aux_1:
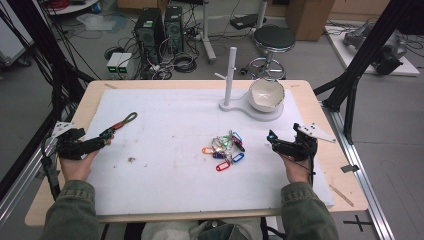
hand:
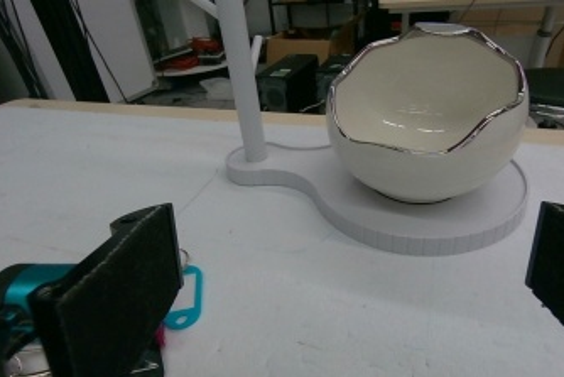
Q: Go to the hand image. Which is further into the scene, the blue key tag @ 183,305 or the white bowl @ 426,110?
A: The white bowl.
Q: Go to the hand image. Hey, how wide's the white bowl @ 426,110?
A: ~0.127 metres.
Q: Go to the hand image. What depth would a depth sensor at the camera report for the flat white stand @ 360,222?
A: ~0.254 metres.
